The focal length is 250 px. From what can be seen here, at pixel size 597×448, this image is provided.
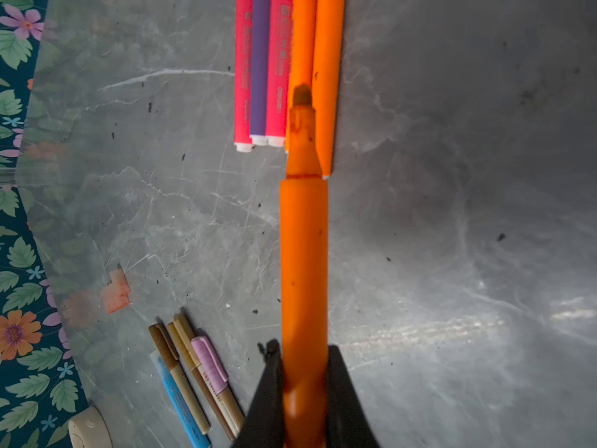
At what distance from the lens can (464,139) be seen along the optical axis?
12.4 centimetres

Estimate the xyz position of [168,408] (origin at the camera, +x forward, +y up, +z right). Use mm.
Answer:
(363, -245, -186)

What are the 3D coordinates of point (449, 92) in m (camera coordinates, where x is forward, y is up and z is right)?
(0.124, 0.061, 0.075)

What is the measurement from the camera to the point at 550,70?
4.11 inches

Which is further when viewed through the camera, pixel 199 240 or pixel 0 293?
pixel 0 293

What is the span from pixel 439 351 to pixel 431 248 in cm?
5.8

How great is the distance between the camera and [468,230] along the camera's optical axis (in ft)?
0.428

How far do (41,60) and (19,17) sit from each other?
0.061 meters

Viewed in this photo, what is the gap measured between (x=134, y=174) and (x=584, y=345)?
1.319 ft

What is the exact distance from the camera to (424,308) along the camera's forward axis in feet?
0.489

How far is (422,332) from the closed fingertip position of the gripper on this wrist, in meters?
0.093

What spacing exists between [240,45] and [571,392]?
0.258m

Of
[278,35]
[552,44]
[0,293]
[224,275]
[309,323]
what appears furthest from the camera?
[0,293]

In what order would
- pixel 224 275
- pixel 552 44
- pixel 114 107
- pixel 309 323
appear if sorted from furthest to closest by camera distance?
1. pixel 114 107
2. pixel 224 275
3. pixel 552 44
4. pixel 309 323

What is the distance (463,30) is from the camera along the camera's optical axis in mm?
117

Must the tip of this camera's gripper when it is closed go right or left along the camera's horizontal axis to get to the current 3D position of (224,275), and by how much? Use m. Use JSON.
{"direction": "left", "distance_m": 0.072}

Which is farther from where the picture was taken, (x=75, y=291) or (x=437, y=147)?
(x=75, y=291)

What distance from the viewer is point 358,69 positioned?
0.144 metres

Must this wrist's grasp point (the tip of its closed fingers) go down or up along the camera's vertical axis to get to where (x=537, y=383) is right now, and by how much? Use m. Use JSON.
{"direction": "down", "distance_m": 0.025}

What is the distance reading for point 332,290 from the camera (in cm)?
18.1

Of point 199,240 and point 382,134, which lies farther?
point 199,240

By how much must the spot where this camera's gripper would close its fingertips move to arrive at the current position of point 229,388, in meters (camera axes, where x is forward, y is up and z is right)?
(0.174, -0.115, -0.074)

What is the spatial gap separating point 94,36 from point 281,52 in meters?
0.315

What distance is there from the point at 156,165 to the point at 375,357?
0.910ft

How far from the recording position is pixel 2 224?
62.8cm

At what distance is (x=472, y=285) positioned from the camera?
5.27 inches

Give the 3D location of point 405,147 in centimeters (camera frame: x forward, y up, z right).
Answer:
(13.9, 4.0, 5.9)
